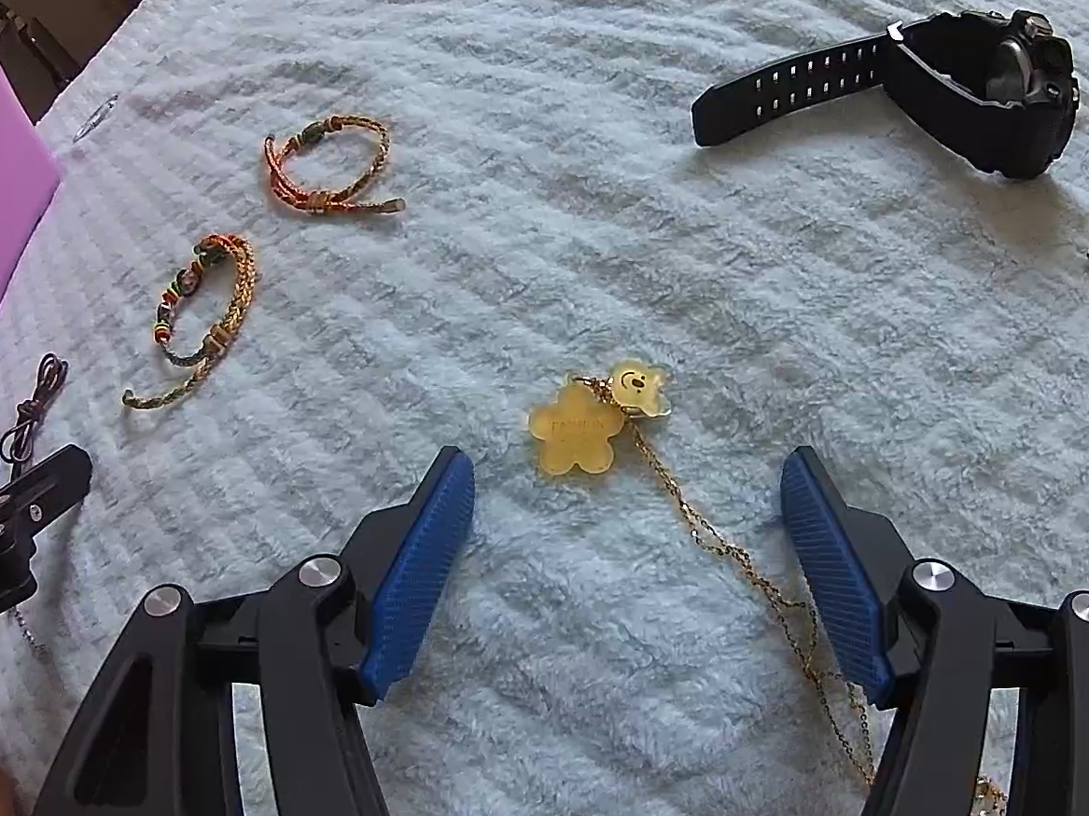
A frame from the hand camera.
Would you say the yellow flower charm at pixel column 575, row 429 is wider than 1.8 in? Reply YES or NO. NO
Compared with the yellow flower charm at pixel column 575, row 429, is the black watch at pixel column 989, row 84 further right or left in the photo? Right
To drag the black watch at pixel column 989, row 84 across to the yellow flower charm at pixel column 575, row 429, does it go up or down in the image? Down
